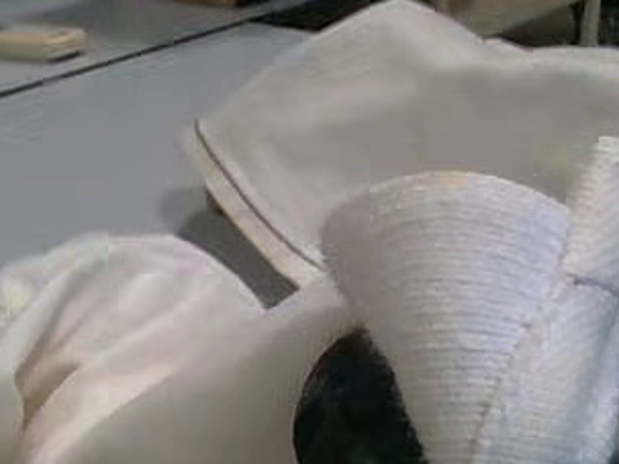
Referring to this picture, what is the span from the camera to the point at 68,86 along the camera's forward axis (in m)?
0.74

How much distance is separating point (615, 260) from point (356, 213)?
0.02 m

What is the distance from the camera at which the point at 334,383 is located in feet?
0.24

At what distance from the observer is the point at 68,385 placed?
0.22 meters

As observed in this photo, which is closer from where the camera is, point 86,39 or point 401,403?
point 401,403

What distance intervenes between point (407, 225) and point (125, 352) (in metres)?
0.18

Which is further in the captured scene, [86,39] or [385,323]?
[86,39]

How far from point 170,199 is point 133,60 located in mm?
345

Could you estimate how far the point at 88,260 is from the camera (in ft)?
0.86

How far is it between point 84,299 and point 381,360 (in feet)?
0.64

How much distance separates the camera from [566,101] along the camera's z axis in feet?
1.14

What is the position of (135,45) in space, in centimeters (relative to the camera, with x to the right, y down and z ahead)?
(-16.5, -17.7, 82.8)

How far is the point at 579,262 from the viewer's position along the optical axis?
0.207 feet

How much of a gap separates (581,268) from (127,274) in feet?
0.72

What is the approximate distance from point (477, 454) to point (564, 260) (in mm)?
17

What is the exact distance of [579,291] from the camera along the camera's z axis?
0.205 ft

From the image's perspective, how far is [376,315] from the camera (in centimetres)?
6.6

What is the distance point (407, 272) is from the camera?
64 millimetres

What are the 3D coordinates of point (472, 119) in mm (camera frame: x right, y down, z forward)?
(73, -49, 366)

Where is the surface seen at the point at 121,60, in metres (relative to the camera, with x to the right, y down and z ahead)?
(-0.172, -0.157, 0.797)
